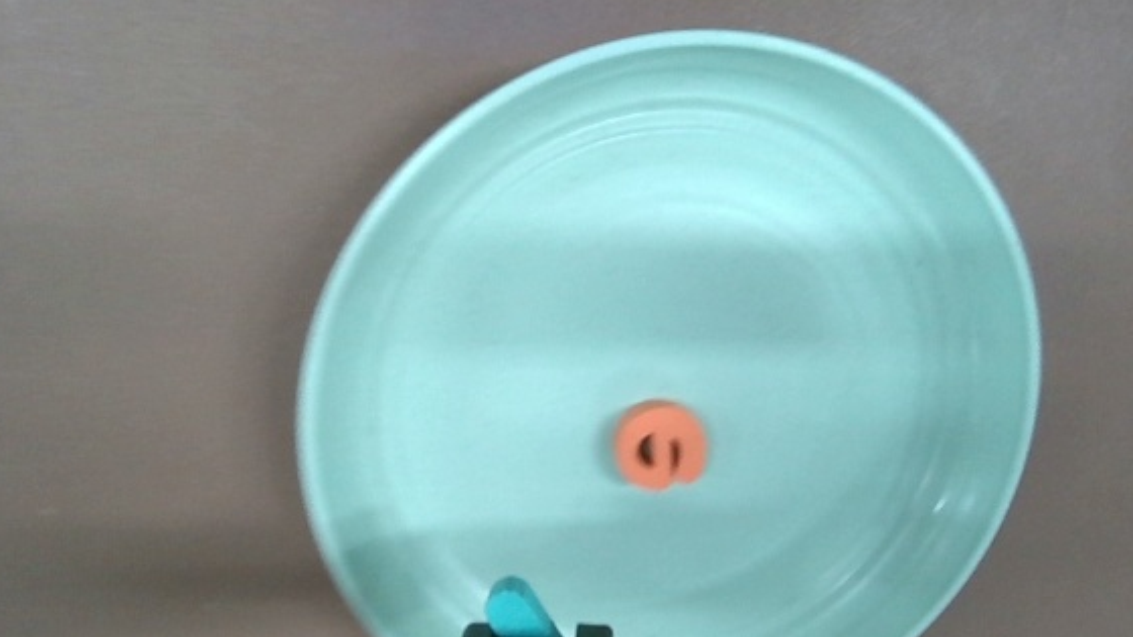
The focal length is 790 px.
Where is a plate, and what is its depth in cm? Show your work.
Pixel: (725, 229)
Opposite edges: (319, 304), (1026, 449)
Span in the image = √((1026 − 319)² + (449 − 304)²) = 722 px
True span ≈ 19.5 cm
Distance from the camera = focal length × true span ÷ span in the image = 790 × 19.5 ÷ 722 = 21.3 cm
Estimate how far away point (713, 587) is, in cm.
24.4
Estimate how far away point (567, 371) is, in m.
0.22
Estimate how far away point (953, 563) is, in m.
0.23
